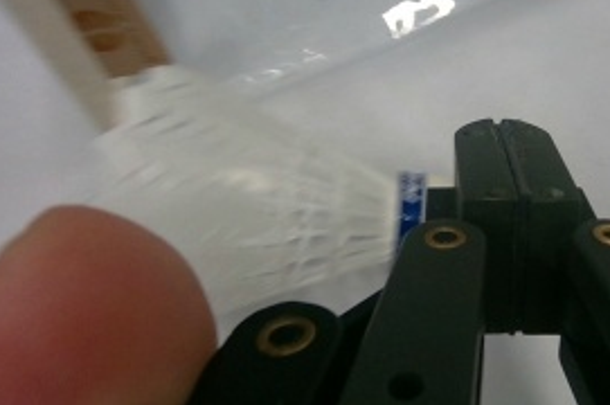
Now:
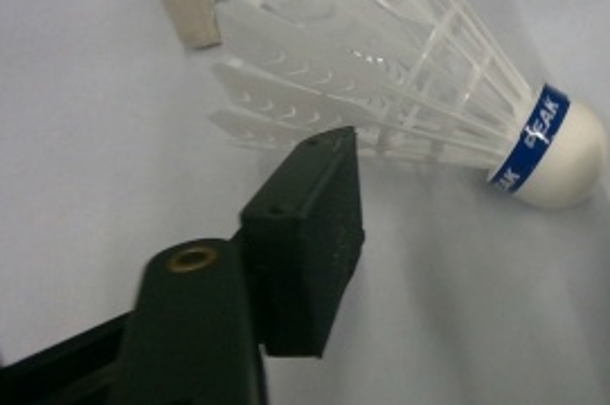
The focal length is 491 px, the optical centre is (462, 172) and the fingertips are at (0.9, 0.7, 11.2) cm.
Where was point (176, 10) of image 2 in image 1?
[102, 120]
